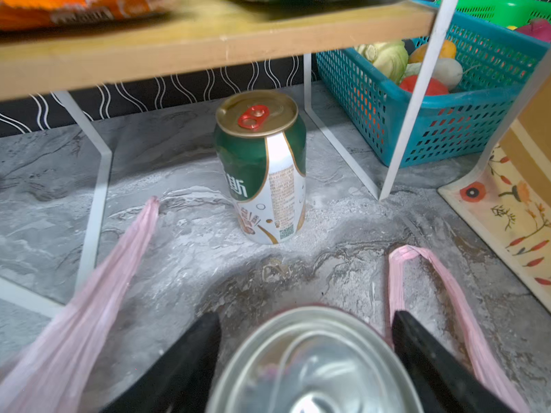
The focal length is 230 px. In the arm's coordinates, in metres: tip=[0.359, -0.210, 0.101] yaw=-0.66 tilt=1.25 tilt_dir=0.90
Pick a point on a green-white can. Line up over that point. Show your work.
Green-white can: at (261, 129)
Spot straight below the gripper: (303, 372)
Offset right in the image ≈ -0.026 m
Offset up in the image ≈ 0.096 m
Image right, in the arm's axes = (cos(yaw), sin(yaw)) = (cos(-0.66), sin(-0.66)) = (0.790, -0.613)
Image up, in the arm's axes = (-sin(yaw), cos(yaw)) = (0.613, 0.790)
Move = offset right · image right + offset up · image up = -0.026 · (0.790, -0.613) + 0.096 · (0.613, 0.790) = (0.038, 0.092) m
Goal = tip + move = (0.359, -0.210) + (0.038, 0.092) = (0.397, -0.118) m
Length of the move = √(0.038² + 0.092²) = 0.100 m
Lined up before moving (within 0.02 m)? 0.100 ≥ 0.02, so no
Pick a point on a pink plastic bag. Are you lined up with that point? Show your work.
Pink plastic bag: at (488, 372)
Spot straight below the gripper: (303, 372)
Offset right in the image ≈ 0.113 m
Offset up in the image ≈ -0.004 m
Image right, in the arm's axes = (cos(yaw), sin(yaw)) = (cos(-0.66), sin(-0.66)) = (0.790, -0.613)
Image up, in the arm's axes = (-sin(yaw), cos(yaw)) = (0.613, 0.790)
Move = offset right · image right + offset up · image up = 0.113 · (0.790, -0.613) + (-0.004) · (0.613, 0.790) = (0.087, -0.072) m
Goal = tip + move = (0.359, -0.210) + (0.087, -0.072) = (0.446, -0.282) m
Length of the move = √(0.087² + (-0.072)²) = 0.113 m
Lined up (within 0.02 m)? 0.113 ≥ 0.02, so no
